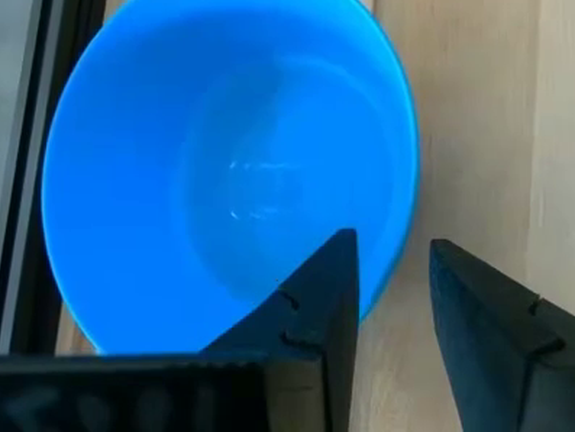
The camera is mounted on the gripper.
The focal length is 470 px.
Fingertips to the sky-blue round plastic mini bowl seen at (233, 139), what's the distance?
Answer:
0.092 m.
